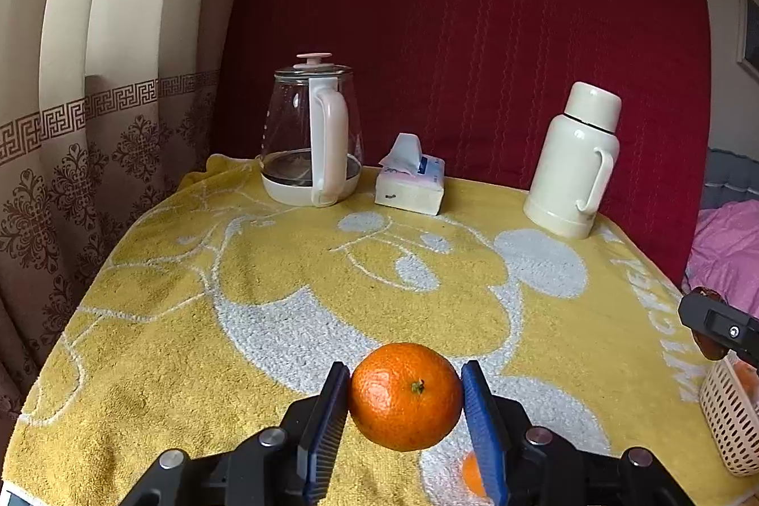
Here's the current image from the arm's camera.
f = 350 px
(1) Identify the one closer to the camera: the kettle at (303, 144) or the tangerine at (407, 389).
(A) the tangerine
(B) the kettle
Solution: A
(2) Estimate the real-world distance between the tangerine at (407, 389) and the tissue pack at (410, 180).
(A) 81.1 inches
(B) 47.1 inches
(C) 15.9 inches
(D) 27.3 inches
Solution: C
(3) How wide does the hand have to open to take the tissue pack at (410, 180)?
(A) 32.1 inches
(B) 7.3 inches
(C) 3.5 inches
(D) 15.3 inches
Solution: C
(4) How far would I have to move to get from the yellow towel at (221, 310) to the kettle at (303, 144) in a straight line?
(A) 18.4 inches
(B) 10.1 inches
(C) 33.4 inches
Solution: B
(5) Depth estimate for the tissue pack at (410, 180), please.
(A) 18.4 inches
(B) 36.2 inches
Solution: A
